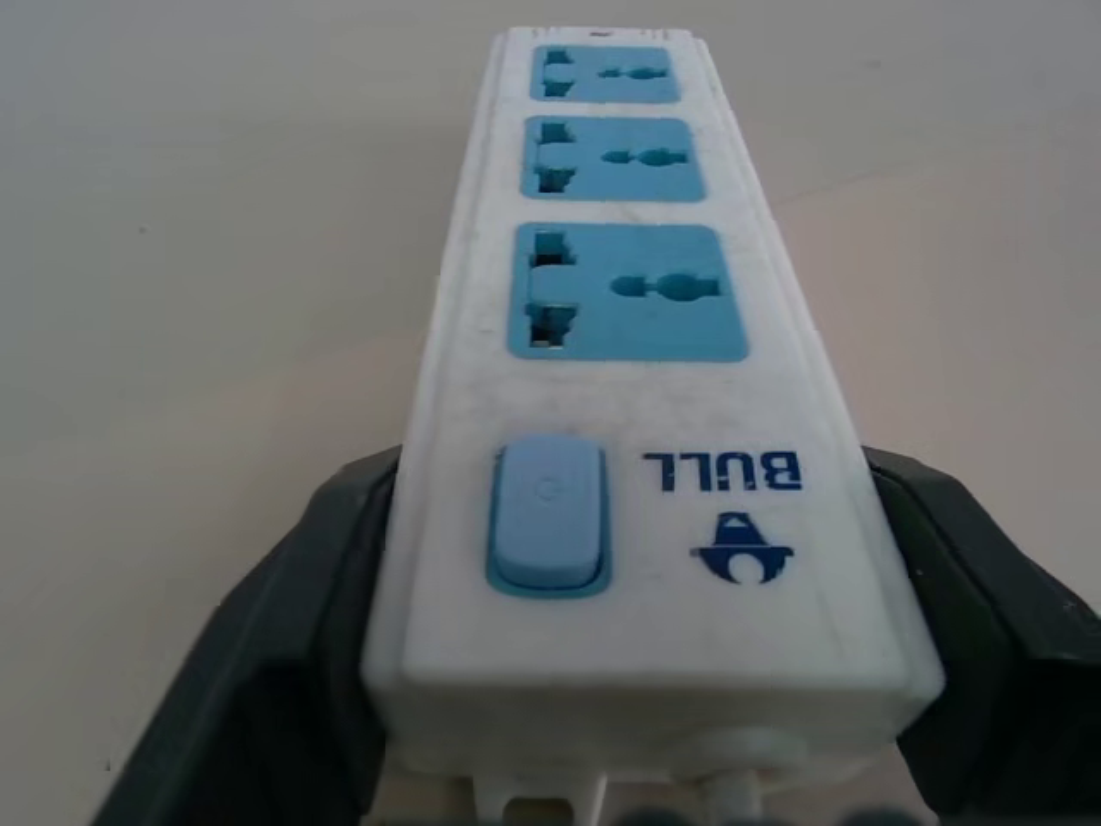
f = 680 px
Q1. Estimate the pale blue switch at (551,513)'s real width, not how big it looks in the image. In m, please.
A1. 0.012m

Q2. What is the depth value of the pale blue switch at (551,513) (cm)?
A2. 6.7cm

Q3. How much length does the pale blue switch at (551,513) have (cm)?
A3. 1.7cm

